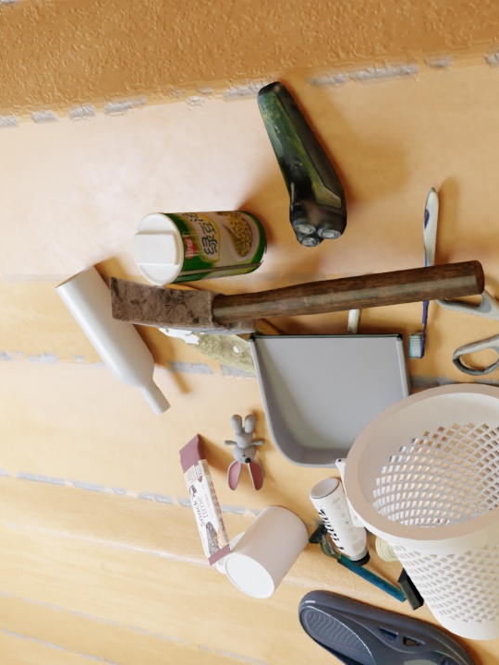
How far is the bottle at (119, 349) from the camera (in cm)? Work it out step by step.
Edges: (73, 276), (163, 412)
Physical size across the line of sight ≈ 19.8 cm
Size in the image = √((163 - 73)² + (412 - 276)²) = 163 px
Focal length ≈ 850 px
Distance = focal length × physical size / size in the image = 850 × 19.8 / 163 = 103.3 cm
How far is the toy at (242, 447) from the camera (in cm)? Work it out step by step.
Edges: (234, 414), (235, 489)
Physical size across the line of sight ≈ 9.3 cm
Size in the image = √((235 - 234)² + (489 - 414)²) = 75 px
Distance = focal length × physical size / size in the image = 850 × 9.3 / 75 = 105.4 cm
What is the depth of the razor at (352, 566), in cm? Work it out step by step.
Edges: (313, 530), (403, 601)
Physical size across the line of sight ≈ 14.5 cm
Size in the image = √((403 - 313)² + (601 - 530)²) = 115 px
Distance = focal length × physical size / size in the image = 850 × 14.5 / 115 = 107.2 cm
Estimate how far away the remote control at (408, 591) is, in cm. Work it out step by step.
Edges: (400, 572), (422, 606)
Physical size across the line of sight ≈ 4.5 cm
Size in the image = √((422 - 400)² + (606 - 572)²) = 40 px
Distance = focal length × physical size / size in the image = 850 × 4.5 / 40 = 95.6 cm
